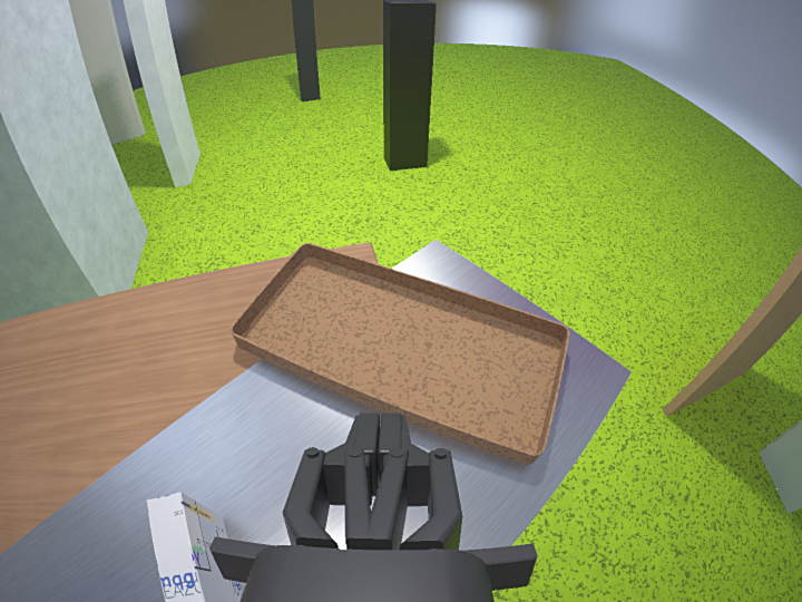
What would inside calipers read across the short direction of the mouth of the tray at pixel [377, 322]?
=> roughly 0.121 meters
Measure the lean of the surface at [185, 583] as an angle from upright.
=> roughly 90 degrees
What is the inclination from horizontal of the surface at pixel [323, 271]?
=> roughly 0 degrees
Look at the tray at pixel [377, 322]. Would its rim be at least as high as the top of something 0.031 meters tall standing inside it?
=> no
